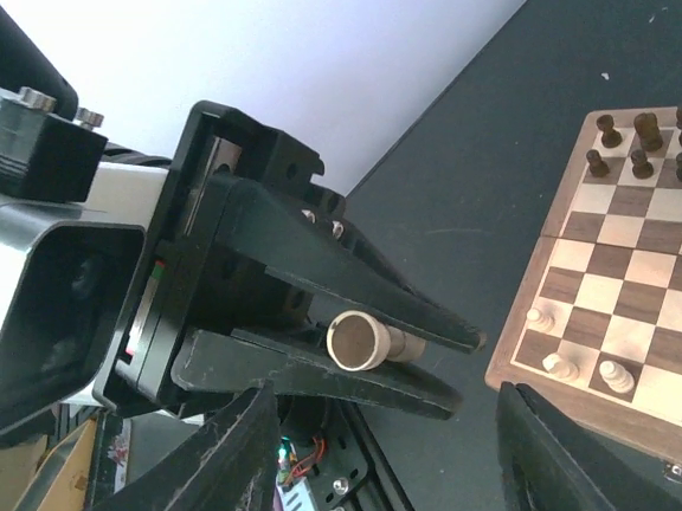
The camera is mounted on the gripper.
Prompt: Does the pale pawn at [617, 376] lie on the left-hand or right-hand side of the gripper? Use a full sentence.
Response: The pale pawn at [617, 376] is positioned to the gripper's right.

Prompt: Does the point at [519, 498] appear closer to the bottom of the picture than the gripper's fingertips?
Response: Yes.

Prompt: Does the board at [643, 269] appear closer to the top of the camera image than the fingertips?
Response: Yes.

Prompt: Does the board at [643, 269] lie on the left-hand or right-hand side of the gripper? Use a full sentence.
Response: The board is positioned to the gripper's right.

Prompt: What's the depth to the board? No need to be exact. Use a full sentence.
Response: The camera sees the board at a depth of 357 millimeters.

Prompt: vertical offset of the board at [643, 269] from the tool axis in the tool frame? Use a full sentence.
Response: The up/down move of the end effector in its own frame that lines it up with the board at [643, 269] is 100 millimeters down.

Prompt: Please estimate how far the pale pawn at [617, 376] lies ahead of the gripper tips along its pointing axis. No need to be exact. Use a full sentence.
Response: The approach-axis offset between the TCP and the pale pawn at [617, 376] is 174 millimeters.

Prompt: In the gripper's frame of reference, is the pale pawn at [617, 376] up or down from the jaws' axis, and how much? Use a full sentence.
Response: The up/down move of the end effector in its own frame that lines it up with the pale pawn at [617, 376] is 144 millimeters down.

